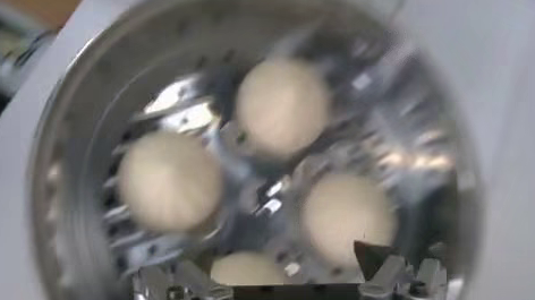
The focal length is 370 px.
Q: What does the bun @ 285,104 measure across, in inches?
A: 2.8 inches
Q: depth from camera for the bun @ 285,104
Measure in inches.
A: 10.6 inches
